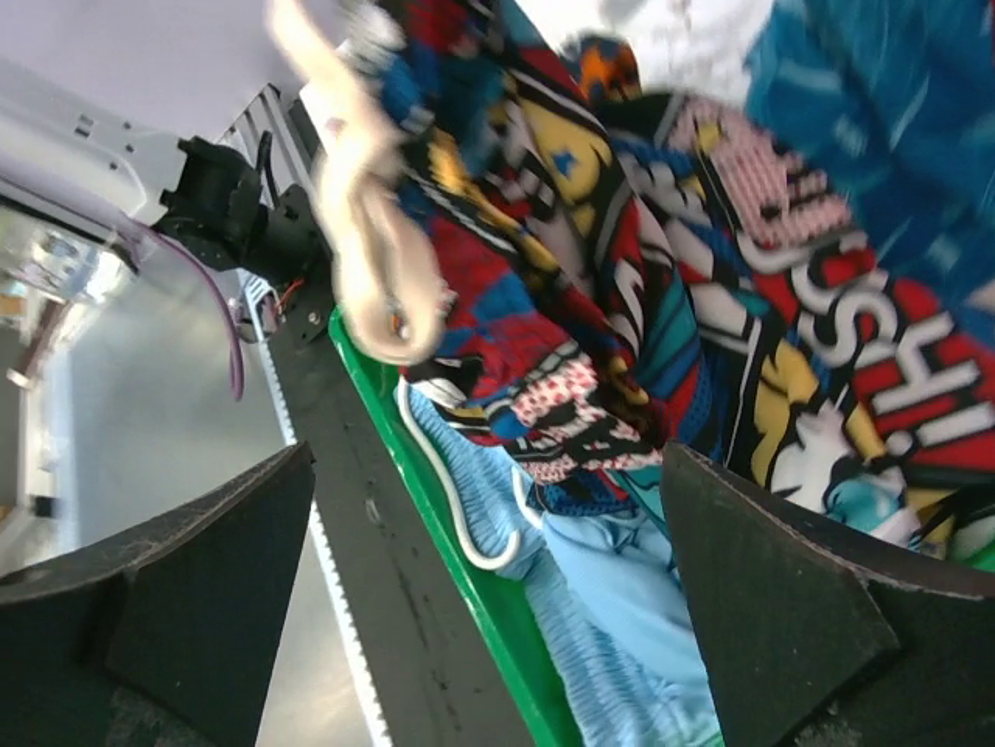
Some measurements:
In this image, is the fabric at pixel 879,89 less than 50 cm from the tips of the fingers? Answer: Yes.
What's the along-axis gap between the gripper tips and the white drawstring at pixel 384,273? Answer: 6.1 cm.
Left or right of the gripper: the white drawstring at pixel 384,273? Answer: Left.
